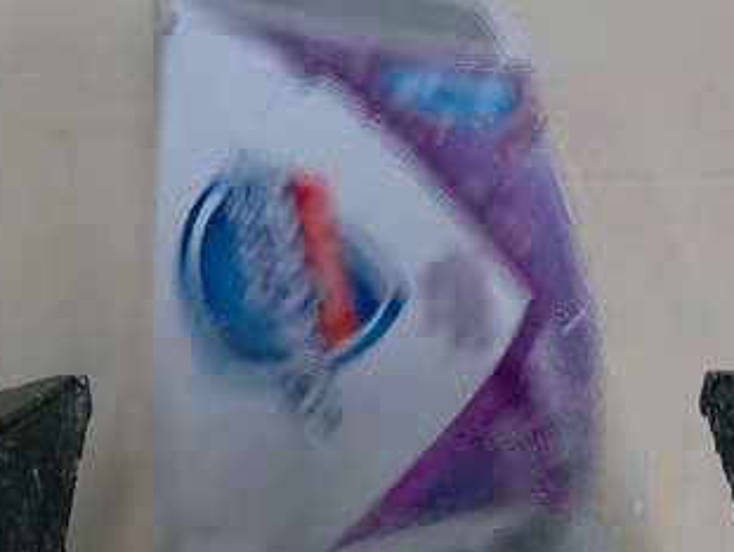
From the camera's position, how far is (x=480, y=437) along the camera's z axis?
10.3cm

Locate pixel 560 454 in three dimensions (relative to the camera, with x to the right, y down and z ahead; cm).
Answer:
(2.2, 2.0, 10.6)

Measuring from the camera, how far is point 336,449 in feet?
0.326

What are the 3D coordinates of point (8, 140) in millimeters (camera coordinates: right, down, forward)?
(-63, -24, 160)

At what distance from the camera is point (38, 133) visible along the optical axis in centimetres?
16.1

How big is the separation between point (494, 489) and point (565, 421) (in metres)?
0.014

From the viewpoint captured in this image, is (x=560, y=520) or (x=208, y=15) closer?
(x=560, y=520)

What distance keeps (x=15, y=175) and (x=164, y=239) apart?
57 mm

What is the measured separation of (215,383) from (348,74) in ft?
0.170

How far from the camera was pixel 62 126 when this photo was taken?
163 mm

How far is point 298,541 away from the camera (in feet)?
0.309

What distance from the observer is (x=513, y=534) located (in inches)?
3.91

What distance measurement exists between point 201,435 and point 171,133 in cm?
4.3

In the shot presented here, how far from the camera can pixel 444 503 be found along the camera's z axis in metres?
0.099

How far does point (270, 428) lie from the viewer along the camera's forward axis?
100 mm

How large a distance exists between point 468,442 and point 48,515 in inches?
1.79

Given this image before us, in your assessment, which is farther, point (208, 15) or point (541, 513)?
point (208, 15)

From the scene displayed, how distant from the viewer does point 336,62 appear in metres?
0.133

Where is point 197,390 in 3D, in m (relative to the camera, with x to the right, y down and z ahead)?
(-0.019, 0.013, 0.102)

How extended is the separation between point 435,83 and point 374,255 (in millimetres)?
34
